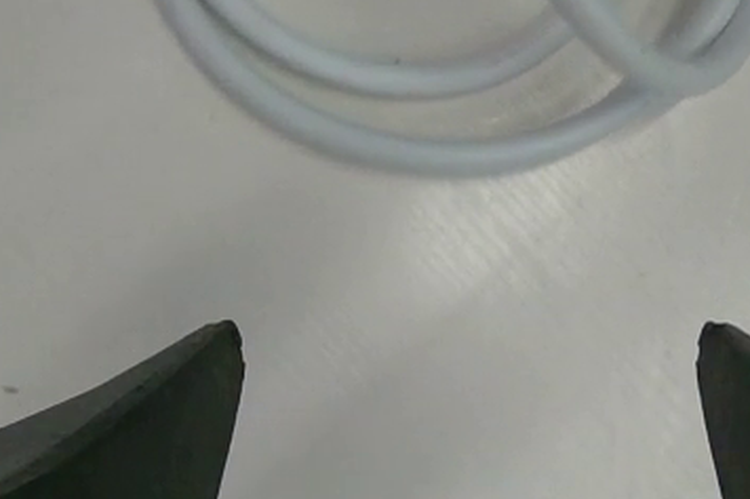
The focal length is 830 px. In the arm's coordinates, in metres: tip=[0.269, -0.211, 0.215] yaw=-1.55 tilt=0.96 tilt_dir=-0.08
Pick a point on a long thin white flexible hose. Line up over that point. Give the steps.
Long thin white flexible hose: at (243, 45)
Going straight down, the gripper lands at: (413, 318)
Gap right in the image ≈ -0.069 m
Gap up in the image ≈ 0.110 m
Image right, in the arm's axes = (cos(yaw), sin(yaw)) = (cos(-1.55), sin(-1.55)) = (0.021, -1.000)
Image up, in the arm's axes = (-sin(yaw), cos(yaw)) = (1.000, 0.021)
Move = gap right · image right + gap up · image up = -0.069 · (0.021, -1.000) + 0.110 · (1.000, 0.021) = (0.109, 0.071) m
New position = tip + move = (0.269, -0.211) + (0.109, 0.071) = (0.378, -0.140) m
Distance to move = √(0.109² + 0.071²) = 0.130 m
Lined up before the move (within 0.02 m)? 0.130 ≥ 0.02, so no
